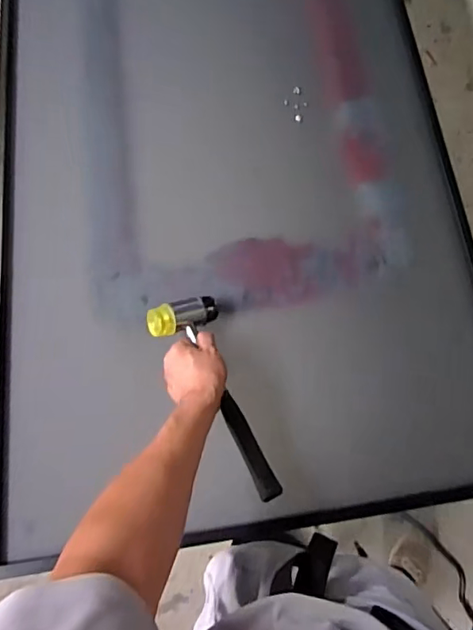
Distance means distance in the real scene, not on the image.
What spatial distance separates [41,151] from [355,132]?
0.535m

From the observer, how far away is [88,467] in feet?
2.530

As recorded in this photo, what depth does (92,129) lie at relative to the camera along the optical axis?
864mm

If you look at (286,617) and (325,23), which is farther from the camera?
(325,23)

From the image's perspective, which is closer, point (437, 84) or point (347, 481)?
point (347, 481)

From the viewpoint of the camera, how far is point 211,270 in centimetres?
82.5

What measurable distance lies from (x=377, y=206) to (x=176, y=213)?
0.341 metres

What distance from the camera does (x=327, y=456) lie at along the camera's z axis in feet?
2.535

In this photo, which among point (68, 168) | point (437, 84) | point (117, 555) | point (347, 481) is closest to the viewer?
point (117, 555)

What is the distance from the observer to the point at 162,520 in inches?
19.76

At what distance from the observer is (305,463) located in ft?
2.533

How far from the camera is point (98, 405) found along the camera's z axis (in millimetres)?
788

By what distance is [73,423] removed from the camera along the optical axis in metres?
0.780

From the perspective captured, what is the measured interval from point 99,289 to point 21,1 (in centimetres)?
60.2

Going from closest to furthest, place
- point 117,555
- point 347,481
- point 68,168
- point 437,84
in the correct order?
1. point 117,555
2. point 347,481
3. point 68,168
4. point 437,84

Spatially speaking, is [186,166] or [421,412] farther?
[186,166]

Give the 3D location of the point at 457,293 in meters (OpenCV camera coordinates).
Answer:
(0.352, -0.035, 0.762)

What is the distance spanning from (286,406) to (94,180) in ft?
1.600

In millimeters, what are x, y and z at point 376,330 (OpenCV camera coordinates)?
(229, 24, 796)

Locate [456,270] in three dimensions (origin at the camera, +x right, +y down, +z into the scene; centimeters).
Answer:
(35.3, -7.2, 76.6)

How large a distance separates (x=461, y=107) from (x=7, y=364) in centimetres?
175.4

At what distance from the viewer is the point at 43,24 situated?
0.929m

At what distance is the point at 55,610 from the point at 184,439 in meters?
0.221
